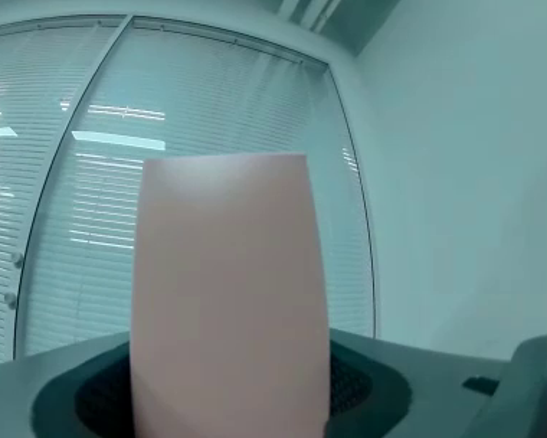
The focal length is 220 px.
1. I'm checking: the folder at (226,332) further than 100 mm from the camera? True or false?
false
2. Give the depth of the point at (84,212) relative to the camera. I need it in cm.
around 43.2 cm
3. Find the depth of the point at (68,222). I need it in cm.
around 40.5 cm
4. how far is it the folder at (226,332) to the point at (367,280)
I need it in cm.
around 79.5 cm
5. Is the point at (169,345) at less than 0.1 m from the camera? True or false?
true
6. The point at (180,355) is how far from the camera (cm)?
around 6.2 cm
